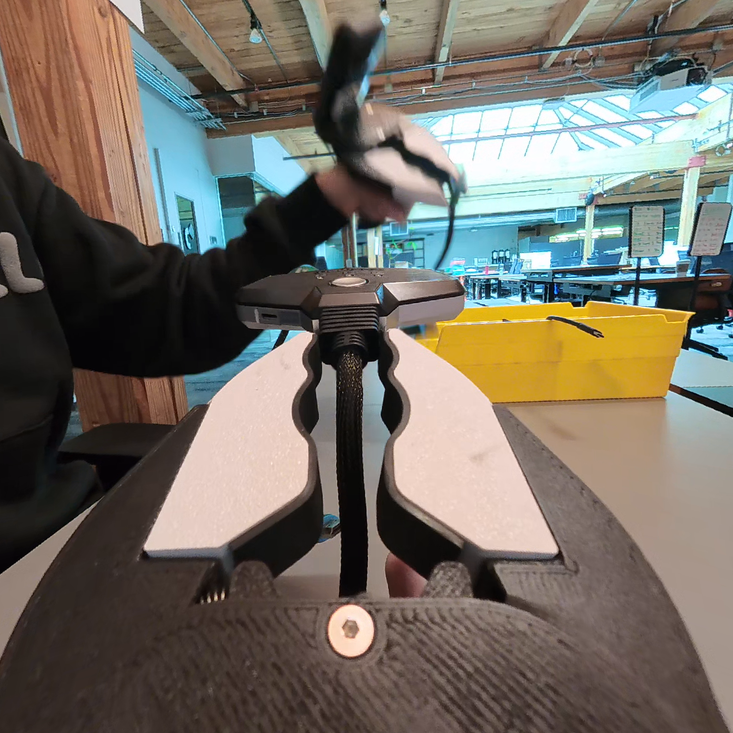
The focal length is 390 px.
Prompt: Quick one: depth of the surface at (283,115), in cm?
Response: The depth is 489.9 centimeters.

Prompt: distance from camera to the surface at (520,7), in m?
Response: 3.902 meters.

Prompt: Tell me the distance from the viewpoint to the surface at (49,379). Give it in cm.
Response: Close to 35.5 centimeters.

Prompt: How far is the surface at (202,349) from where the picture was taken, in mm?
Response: Its depth is about 483 millimeters.

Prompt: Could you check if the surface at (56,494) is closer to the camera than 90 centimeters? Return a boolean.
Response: true

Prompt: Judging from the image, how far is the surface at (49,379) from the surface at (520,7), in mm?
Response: About 5375 millimeters apart.

